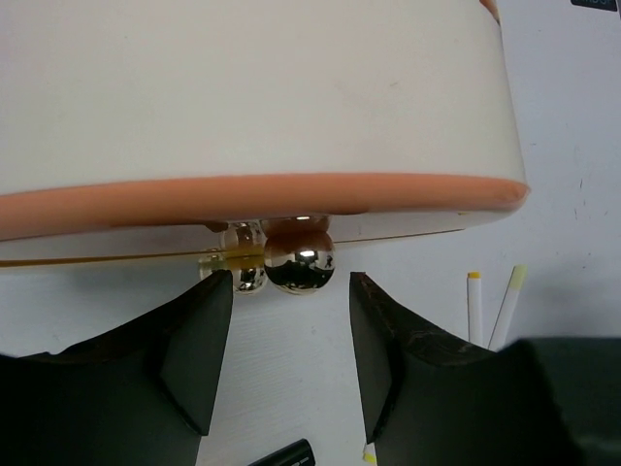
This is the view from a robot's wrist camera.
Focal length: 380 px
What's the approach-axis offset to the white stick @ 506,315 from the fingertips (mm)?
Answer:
124 millimetres
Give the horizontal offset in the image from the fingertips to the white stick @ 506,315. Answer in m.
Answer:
0.235 metres right
